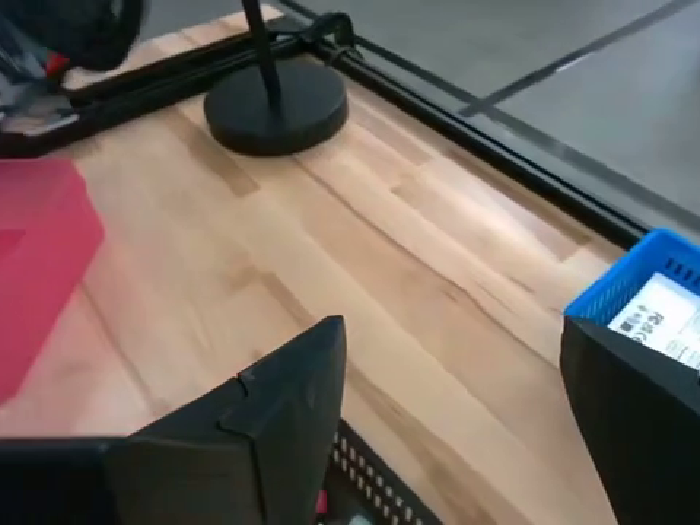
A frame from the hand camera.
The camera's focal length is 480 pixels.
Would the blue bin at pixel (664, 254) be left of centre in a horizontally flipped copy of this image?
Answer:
Yes.
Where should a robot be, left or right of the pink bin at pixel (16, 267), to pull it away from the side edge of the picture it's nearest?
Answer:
Right.
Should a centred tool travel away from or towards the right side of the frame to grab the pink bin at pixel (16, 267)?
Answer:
Away from.
